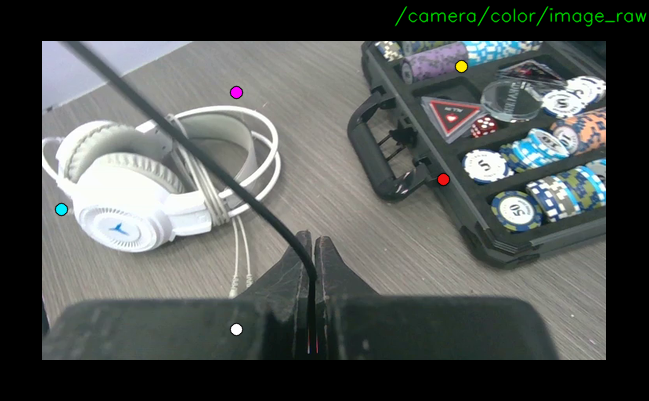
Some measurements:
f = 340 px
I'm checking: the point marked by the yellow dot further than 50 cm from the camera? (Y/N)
N
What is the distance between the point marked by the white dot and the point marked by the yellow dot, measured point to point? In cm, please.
43.4
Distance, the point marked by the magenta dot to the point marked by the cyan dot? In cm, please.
27.5
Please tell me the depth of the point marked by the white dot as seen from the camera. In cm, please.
3.3
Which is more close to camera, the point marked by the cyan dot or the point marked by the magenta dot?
point marked by the cyan dot
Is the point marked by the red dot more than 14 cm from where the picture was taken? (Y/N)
Y
